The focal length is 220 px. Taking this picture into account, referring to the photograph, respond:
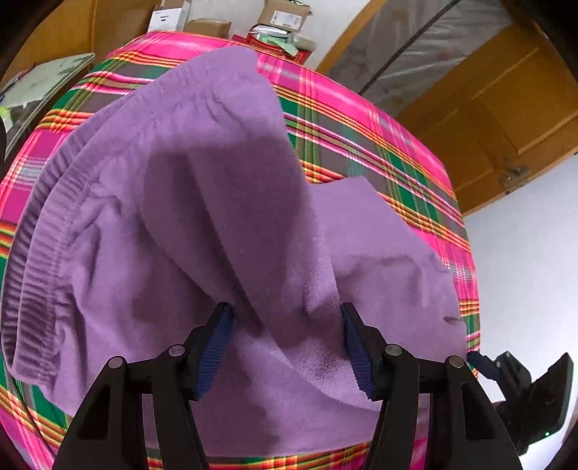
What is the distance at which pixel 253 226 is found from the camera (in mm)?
116

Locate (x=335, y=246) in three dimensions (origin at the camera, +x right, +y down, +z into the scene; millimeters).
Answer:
(37, -2, 172)

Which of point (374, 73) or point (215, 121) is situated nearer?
point (215, 121)

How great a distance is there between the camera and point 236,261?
0.118 metres

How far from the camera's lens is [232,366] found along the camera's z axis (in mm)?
112

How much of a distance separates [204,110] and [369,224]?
0.168 meters

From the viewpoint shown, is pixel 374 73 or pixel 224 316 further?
pixel 374 73

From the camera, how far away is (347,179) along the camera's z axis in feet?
0.685

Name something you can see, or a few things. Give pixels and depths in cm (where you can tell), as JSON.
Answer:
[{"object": "purple fleece garment", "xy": [216, 181], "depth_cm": 12.0}, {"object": "plaid bedspread", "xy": [361, 144], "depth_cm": 28.8}, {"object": "glass-topped desk", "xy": [39, 90]}]

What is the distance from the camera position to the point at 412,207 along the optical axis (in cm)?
29.4

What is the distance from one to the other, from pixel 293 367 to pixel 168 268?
0.093m

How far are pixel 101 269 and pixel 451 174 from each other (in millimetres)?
1382

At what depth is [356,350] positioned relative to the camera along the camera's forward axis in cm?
8.8

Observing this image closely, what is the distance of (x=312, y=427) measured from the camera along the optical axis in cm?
11.0

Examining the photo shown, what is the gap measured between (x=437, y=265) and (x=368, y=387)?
200 millimetres

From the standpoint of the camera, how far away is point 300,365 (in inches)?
4.38

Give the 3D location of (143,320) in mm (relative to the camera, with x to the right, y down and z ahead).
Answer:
(-85, 42, 106)

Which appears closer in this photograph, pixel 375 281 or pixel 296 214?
pixel 296 214
